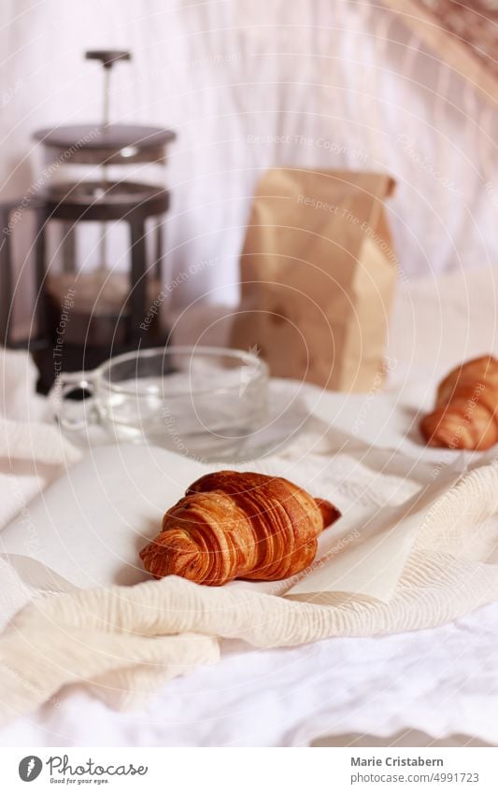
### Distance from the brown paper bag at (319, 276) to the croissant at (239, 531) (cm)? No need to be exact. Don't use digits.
forty-six centimetres

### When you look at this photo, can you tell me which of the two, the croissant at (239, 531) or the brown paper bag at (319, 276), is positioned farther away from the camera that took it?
the brown paper bag

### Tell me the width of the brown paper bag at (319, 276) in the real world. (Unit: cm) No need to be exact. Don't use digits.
thirteen centimetres

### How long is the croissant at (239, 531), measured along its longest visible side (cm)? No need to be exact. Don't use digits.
eleven centimetres

